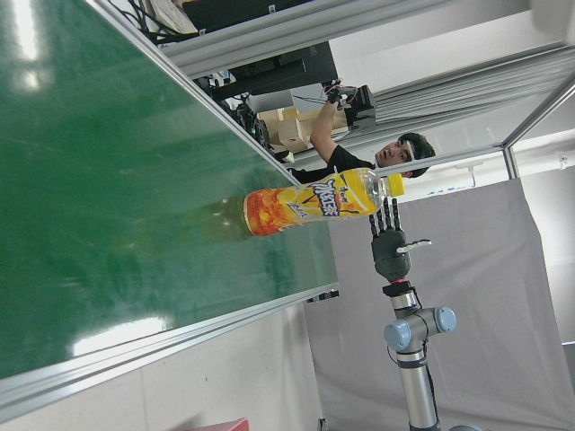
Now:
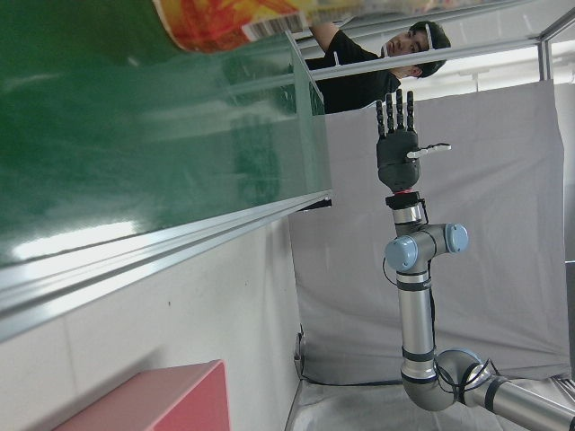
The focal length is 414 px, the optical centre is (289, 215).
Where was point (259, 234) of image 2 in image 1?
[276, 324]
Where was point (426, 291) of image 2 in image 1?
[423, 368]
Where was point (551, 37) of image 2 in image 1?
[512, 144]
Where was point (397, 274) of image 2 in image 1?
[397, 354]
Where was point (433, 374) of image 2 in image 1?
out of view
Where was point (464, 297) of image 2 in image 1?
[472, 377]
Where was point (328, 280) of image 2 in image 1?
[344, 366]
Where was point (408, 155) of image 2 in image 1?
[397, 250]
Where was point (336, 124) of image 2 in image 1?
[338, 225]
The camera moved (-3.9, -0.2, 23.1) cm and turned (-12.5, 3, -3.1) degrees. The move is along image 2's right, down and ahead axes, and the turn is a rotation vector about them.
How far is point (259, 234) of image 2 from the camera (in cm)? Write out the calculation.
Same point in image 1: (276, 324)
Lens distortion: small
Without the rotation = (276, 324) rotated by (12.5, -3, 3.1) degrees = (252, 230)
Disparity in x = 252 - 259 = -7 px, too small to triangulate
Estimated depth ~ 114.7 cm
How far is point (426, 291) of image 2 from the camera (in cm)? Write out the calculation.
Same point in image 1: (423, 368)
Lens distortion: small
Without the rotation = (423, 368) rotated by (12.5, -3, 3.1) degrees = (387, 276)
Disparity in x = 387 - 426 = -39 px
Pixels from centre = 387 - 289 = 98 px
Depth = (focal length * move right - pixels from centre * move ahead) / disparity = (414 * (-3.9) - 98 * 23.1) / (-39) = (-1614.6 - 2263.8) / (-39) = -3878.4 / (-39) = 99.4 cm
